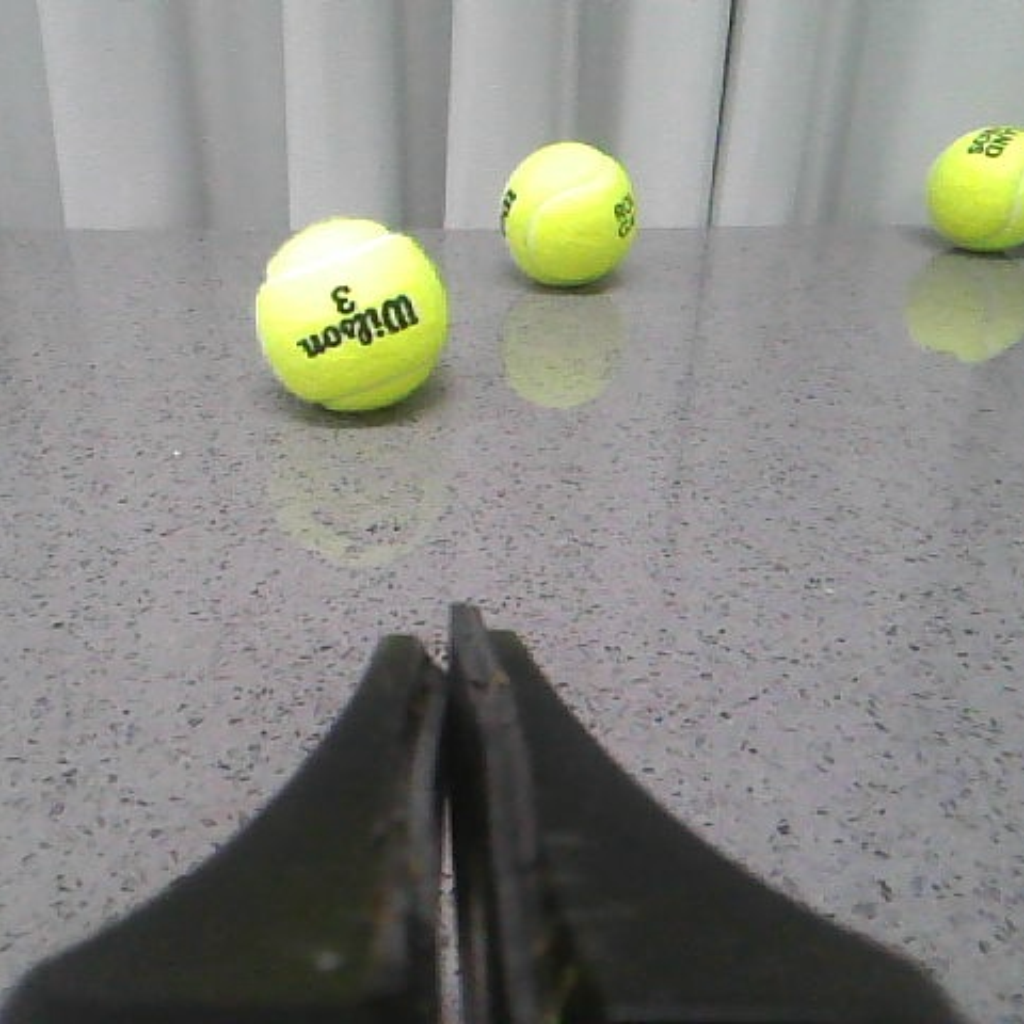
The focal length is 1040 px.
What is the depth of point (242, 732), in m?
0.232
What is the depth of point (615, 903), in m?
0.067
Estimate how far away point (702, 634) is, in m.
0.262
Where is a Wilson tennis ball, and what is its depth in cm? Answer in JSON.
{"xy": [999, 182], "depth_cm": 55.8}
